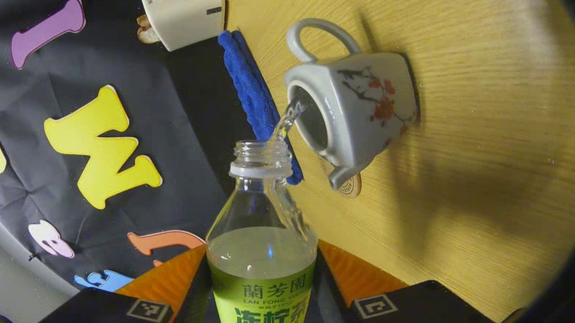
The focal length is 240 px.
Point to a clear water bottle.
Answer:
[262,260]

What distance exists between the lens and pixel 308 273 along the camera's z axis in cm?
10.4

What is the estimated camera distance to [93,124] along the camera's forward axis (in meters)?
0.484

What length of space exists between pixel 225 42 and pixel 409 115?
0.383 meters

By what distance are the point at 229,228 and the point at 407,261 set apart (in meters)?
0.195

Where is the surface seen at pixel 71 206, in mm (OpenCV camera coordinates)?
(-709, 194, 530)

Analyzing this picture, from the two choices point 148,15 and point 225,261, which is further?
point 148,15

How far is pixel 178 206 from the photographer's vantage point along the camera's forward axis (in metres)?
0.632

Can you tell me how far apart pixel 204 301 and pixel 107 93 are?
0.650 m

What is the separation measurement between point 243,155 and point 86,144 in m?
0.673

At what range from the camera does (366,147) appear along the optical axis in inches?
4.04

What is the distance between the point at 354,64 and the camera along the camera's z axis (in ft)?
0.293

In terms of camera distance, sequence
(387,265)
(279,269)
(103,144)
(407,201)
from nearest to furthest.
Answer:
1. (279,269)
2. (407,201)
3. (387,265)
4. (103,144)

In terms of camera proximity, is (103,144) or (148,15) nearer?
(148,15)

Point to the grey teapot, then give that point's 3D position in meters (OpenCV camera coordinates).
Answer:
(358,105), at (0.030, -0.026, 0.093)

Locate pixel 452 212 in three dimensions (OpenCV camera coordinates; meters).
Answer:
(0.110, 0.040, 0.125)

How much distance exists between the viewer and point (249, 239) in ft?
0.324

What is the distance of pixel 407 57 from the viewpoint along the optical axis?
4.27 inches

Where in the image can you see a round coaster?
(348,186)

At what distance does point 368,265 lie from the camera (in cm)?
10.1
